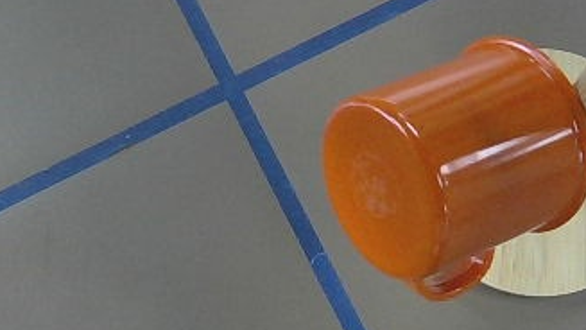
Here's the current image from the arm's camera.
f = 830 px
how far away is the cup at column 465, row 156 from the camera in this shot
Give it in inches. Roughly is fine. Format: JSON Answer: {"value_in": 10}
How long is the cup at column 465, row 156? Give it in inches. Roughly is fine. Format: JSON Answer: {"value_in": 4}
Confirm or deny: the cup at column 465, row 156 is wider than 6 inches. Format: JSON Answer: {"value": false}
